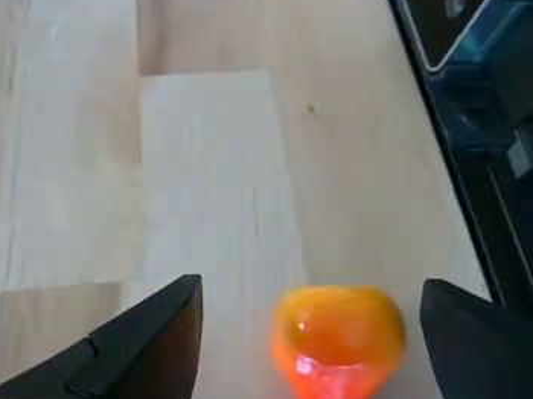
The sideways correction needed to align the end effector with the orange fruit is 0.2 inches right.
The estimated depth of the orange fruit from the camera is 4.1 inches.
